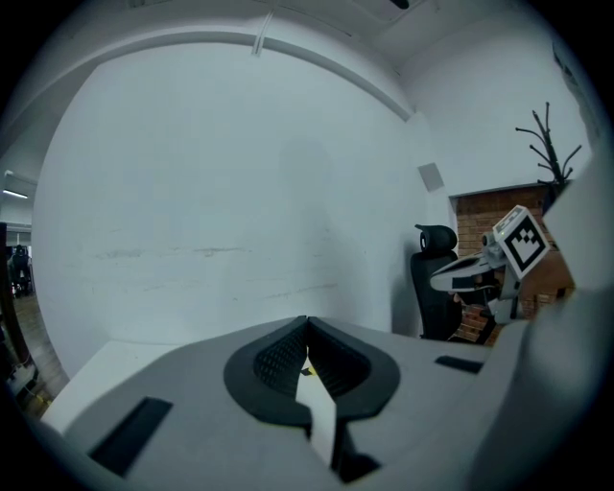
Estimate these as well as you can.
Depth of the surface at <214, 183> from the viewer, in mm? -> 371 mm
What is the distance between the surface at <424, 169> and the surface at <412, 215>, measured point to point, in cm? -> 46.4 cm
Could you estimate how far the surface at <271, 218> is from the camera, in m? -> 0.447 m
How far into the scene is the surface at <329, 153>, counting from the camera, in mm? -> 545 mm
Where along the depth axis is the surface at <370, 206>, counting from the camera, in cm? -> 64.0 cm
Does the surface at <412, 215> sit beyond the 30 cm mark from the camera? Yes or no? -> yes
